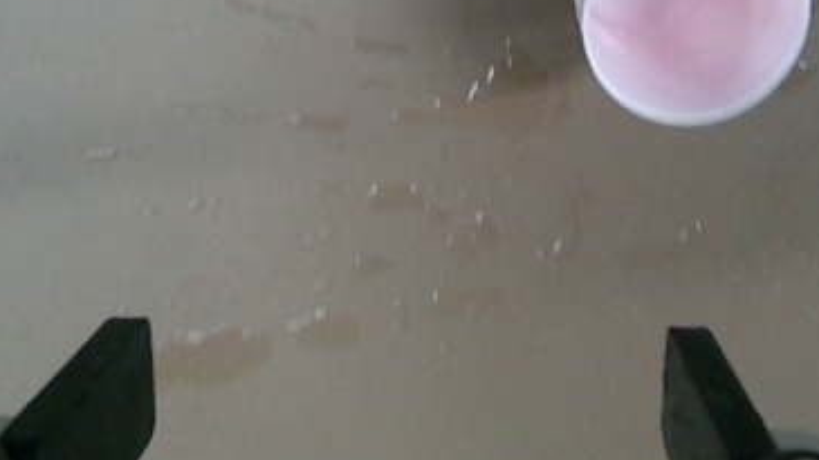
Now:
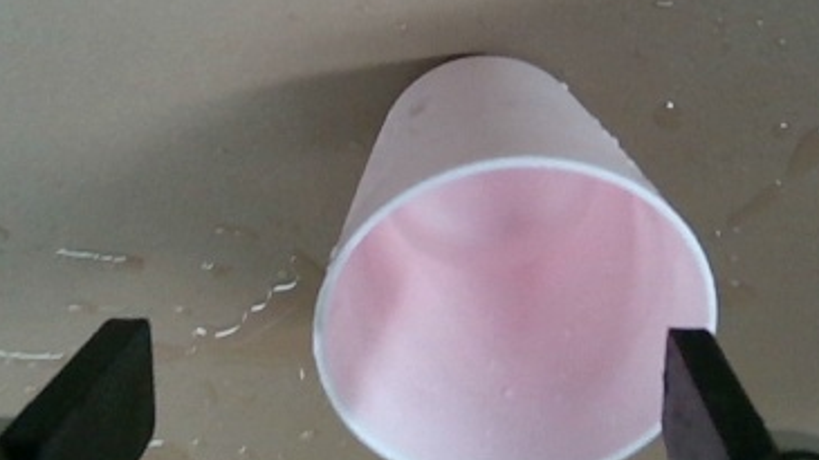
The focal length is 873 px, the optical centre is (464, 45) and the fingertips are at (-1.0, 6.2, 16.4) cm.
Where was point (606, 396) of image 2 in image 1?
[736, 78]
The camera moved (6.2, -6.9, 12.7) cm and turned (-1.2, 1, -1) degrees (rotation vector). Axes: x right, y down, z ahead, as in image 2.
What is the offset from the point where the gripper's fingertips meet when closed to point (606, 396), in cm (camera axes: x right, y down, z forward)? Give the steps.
In image 1: (736, 78)
Lens distortion: small
Without the rotation = (736, 78) rotated by (1.2, -1, 1) degrees = (719, 64)
Parallax in y = 64 - 396 = -332 px
Pixels from centre = 64 - 45 = 19 px
Depth = (focal length · move down - pixels from centre · move ahead) / parallax = (873 · (-6.9) - 19 · 12.7) / (-332) = (-6023.7 - 241.3) / (-332) = -6265 / (-332) = 18.9 cm
Right of the camera = (x - centre x) · depth / focal length = (606 - 464) · 18.9 / 873 = 3.1 cm
Down from the camera = (y - centre y) · depth / focal length = (396 - 45) · 18.9 / 873 = 7.6 cm
Offset = (right, down, depth) - fingertips = (3.1, 7.6, 18.9) - (-1.0, 6.2, 16.4) = (4.1, 1.4, 2.5) cm
If I closed now, would that point be between the fingertips? no
